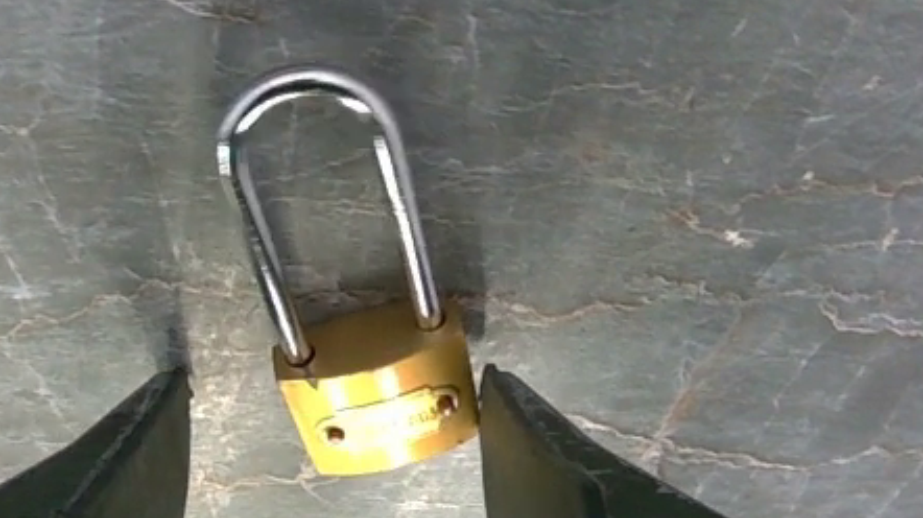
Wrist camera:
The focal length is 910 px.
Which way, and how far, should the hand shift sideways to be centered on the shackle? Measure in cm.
0.5 centimeters to the left.
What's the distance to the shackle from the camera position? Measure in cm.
Approx. 11.7 centimeters.
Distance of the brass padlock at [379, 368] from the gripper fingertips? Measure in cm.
Approx. 1.5 centimeters.
